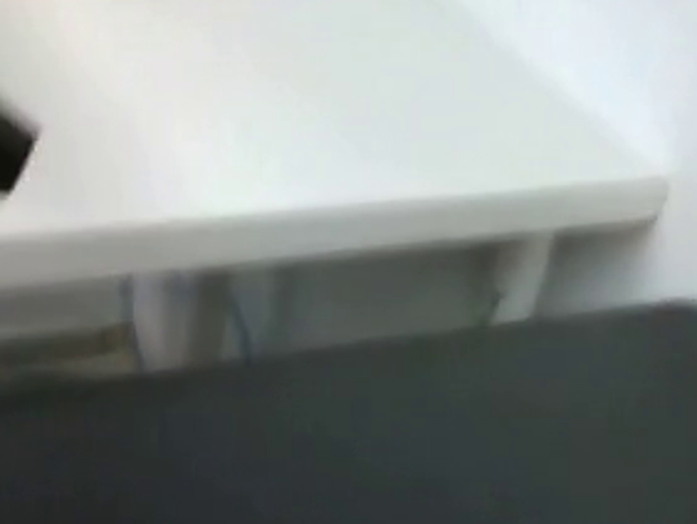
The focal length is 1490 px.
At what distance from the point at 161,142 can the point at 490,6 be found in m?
0.334

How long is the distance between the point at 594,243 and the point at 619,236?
30mm

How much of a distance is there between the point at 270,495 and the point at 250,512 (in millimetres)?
16

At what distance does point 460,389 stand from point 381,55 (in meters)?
0.361

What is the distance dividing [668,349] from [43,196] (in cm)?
36.3

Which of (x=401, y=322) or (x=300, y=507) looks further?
(x=401, y=322)

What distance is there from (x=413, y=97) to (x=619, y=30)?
0.146 m

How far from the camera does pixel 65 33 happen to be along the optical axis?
3.331 ft

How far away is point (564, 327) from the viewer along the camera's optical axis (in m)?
0.861

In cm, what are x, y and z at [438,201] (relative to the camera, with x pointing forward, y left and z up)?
(90.2, -5.4, 3.7)

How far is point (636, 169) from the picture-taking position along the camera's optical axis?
979mm

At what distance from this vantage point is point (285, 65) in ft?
3.390

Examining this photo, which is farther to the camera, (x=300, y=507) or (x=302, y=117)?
(x=302, y=117)

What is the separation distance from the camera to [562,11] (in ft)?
3.422

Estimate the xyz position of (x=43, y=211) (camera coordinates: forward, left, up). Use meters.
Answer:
(0.811, 0.161, 0.027)

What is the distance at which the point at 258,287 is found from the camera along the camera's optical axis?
3.070 feet

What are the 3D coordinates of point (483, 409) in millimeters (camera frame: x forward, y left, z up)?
(780, -71, -78)

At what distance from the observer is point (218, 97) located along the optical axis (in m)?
0.972

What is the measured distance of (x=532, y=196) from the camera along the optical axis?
93.5 cm

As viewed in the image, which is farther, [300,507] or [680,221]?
[680,221]

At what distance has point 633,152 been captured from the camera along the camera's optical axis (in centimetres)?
99.5
